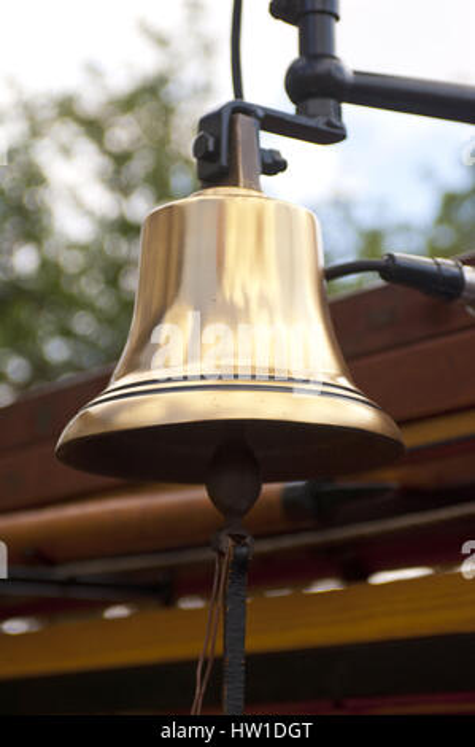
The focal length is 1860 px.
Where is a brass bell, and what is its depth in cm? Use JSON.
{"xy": [229, 355], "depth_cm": 137.0}
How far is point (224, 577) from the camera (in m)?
1.321
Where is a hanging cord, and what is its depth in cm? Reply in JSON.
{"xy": [212, 623], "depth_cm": 132.6}
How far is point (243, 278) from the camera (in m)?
1.442
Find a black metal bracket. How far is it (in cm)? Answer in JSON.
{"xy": [266, 123], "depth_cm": 140.6}
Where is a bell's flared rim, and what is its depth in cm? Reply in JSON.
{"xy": [220, 414], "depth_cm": 130.6}
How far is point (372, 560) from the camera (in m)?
1.865
